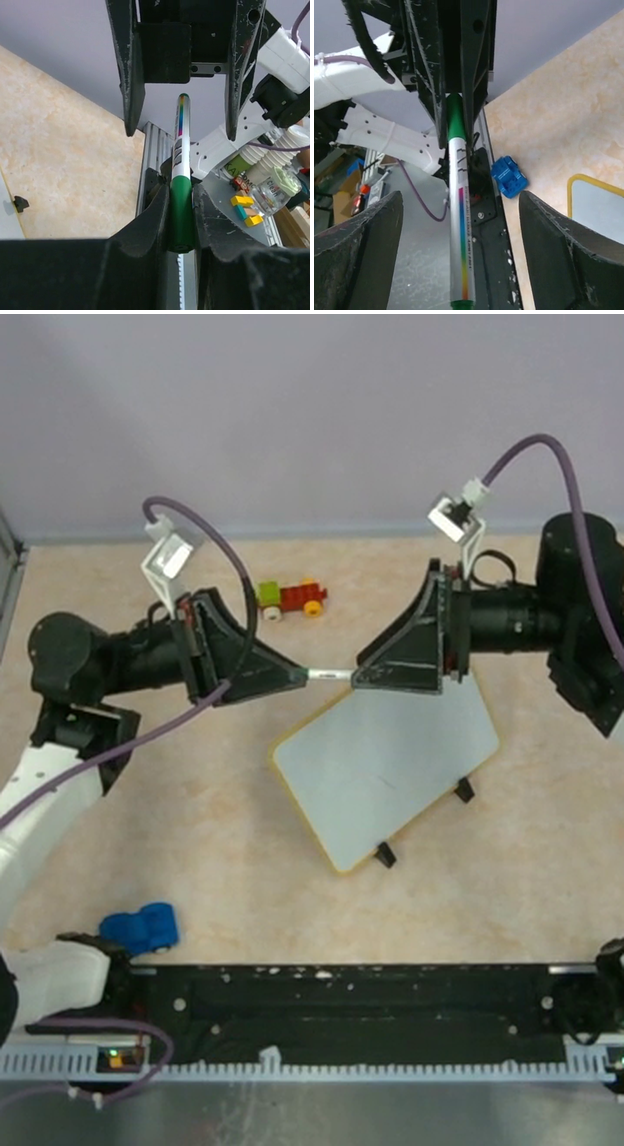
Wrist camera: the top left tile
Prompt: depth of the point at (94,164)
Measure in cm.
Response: Maybe 65.9 cm.

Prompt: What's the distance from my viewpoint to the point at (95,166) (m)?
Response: The depth is 0.654 m.

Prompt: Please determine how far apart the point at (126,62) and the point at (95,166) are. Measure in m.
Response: My estimate is 0.489 m.

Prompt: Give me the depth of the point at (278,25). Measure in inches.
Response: The depth is 12.8 in.

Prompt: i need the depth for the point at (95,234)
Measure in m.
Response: Roughly 0.543 m.

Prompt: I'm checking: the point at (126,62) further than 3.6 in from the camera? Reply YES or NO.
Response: YES

